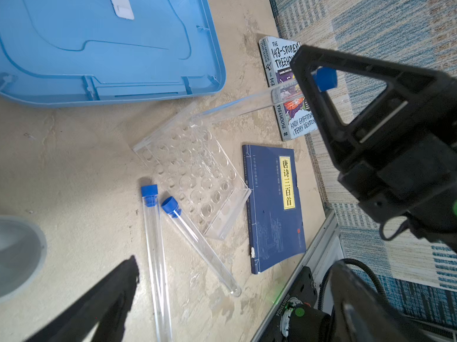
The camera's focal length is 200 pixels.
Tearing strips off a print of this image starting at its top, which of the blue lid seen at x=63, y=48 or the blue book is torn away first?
the blue lid
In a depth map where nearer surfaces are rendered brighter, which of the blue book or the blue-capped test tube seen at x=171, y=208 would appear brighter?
the blue-capped test tube
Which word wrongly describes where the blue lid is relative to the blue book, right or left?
right
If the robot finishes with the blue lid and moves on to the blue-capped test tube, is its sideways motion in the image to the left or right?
right
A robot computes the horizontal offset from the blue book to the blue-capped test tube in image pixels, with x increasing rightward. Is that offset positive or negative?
negative
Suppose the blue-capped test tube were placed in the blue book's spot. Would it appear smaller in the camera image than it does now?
yes
